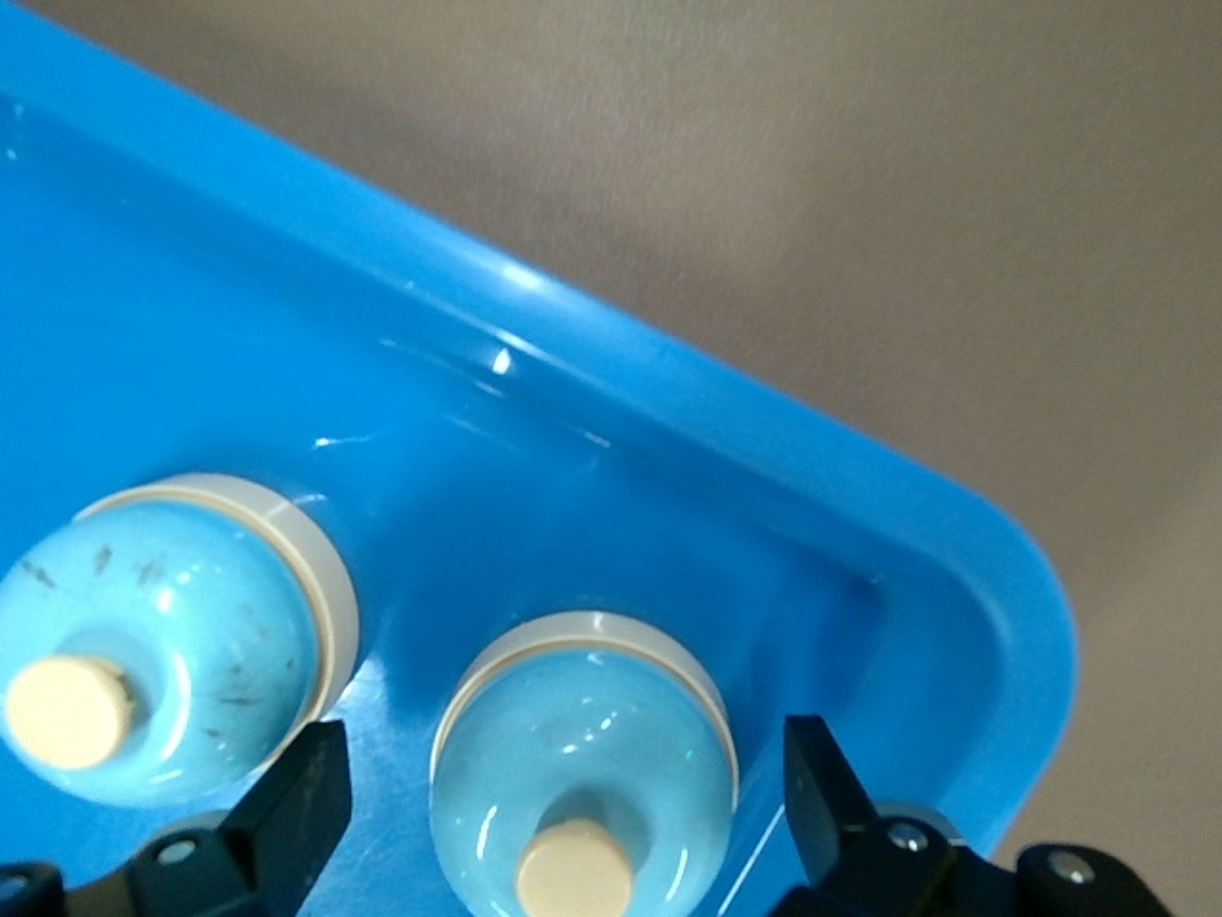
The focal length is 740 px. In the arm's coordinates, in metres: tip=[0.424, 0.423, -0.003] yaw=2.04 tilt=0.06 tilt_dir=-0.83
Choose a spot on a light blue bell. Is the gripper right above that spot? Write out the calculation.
Light blue bell: at (583, 774)
Going straight down, the gripper lands at: (566, 730)
Error right in the picture ≈ 0.007 m
Error up in the picture ≈ 0.009 m, after correcting for the viewing angle (in raw pixels, the point is below the landing spot)
Picture right, in the arm's axes = (cos(yaw), sin(yaw)) = (cos(2.04), sin(2.04)) = (-0.452, 0.892)
Picture up, in the arm's axes = (-sin(yaw), cos(yaw)) = (-0.892, -0.452)
Move = error right × picture right + error up × picture up = 0.007 × (-0.452, 0.892) + 0.009 × (-0.892, -0.452) = (-0.011, 0.002) m
Goal = tip + move = (0.424, 0.423) + (-0.011, 0.002) = (0.413, 0.425) m
Length of the move = √((-0.011)² + 0.002²) = 0.011 m
Lined up (within 0.02 m)? 0.011 < 0.02, so yes
